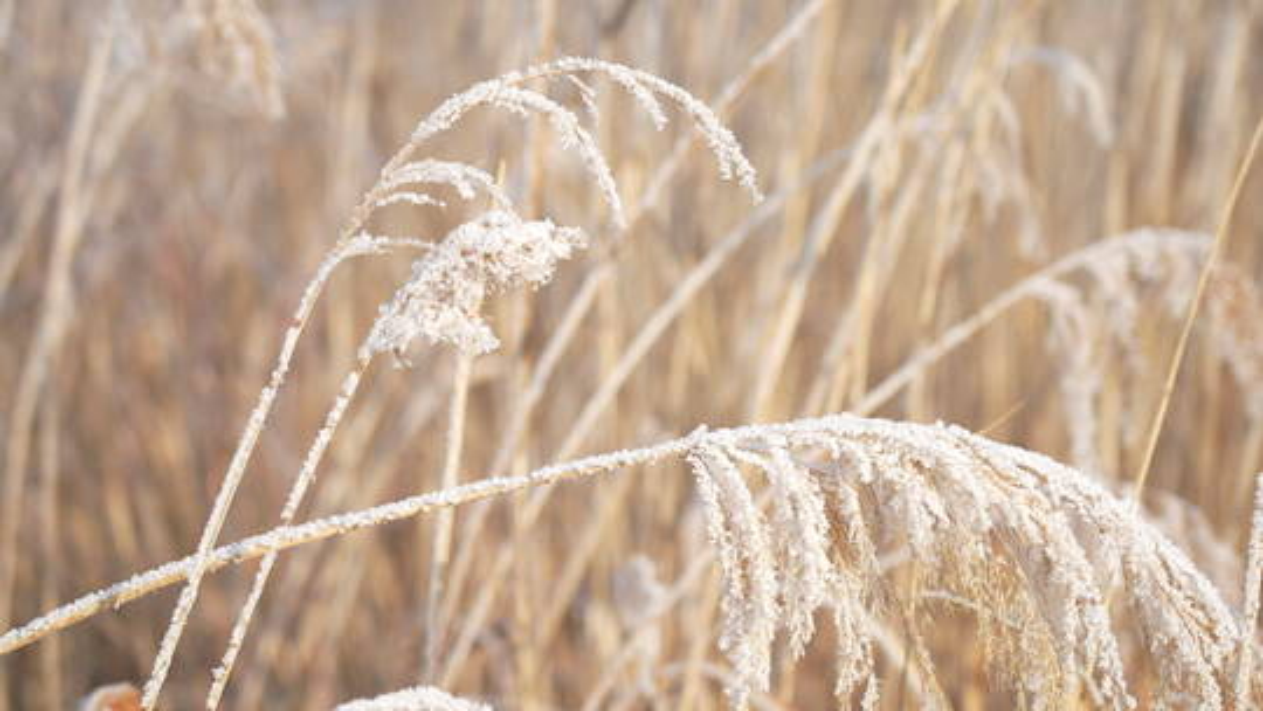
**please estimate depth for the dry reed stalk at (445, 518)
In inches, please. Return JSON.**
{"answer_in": 30}

